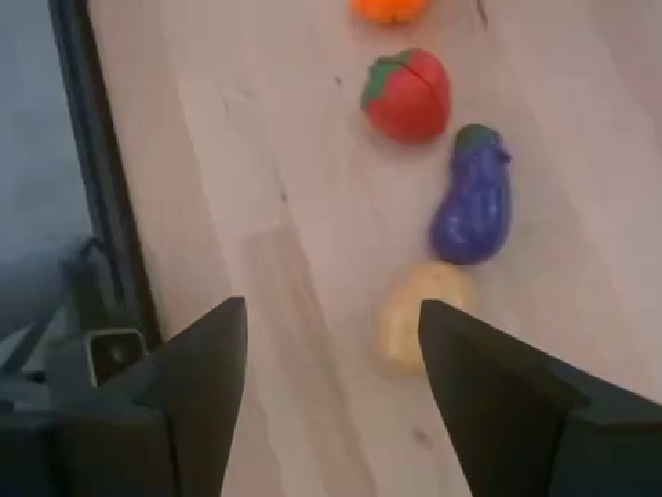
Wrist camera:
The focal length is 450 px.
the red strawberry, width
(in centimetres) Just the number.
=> 4.2
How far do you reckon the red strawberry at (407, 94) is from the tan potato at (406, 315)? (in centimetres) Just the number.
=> 10.3
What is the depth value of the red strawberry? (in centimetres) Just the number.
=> 21.2
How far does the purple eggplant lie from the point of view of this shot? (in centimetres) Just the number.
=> 20.3
